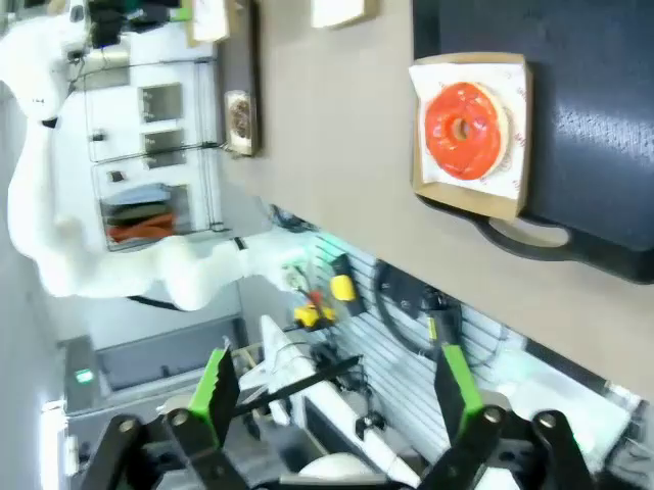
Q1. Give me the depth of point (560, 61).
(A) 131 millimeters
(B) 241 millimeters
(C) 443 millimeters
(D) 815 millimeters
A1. (B)

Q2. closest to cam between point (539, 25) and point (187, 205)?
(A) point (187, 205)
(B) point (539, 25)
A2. (B)

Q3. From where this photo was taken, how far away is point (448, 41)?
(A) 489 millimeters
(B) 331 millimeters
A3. (B)

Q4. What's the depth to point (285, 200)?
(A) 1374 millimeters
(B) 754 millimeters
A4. (B)

